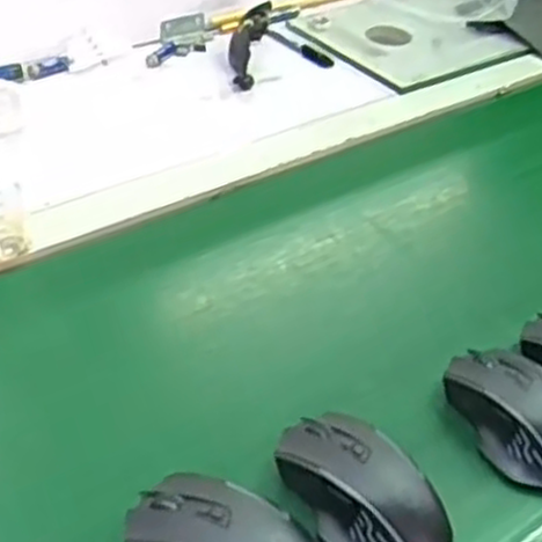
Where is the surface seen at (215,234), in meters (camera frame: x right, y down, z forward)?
(-0.047, -0.032, 0.771)

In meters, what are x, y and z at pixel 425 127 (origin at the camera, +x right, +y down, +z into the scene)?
(0.164, -0.152, 0.939)

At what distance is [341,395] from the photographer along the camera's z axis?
24.69 inches

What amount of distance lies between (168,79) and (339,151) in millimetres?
227

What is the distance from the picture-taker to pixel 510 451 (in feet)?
1.89

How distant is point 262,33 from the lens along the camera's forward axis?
106.1 cm

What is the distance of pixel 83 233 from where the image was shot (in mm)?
736

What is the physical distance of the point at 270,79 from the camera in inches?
38.42

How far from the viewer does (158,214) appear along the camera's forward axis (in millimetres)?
764

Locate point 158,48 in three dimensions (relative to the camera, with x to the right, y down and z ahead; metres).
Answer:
(-0.127, -0.252, 1.003)

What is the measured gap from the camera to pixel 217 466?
22.51 inches

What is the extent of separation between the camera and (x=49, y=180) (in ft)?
2.62

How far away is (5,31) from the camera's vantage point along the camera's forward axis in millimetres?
905
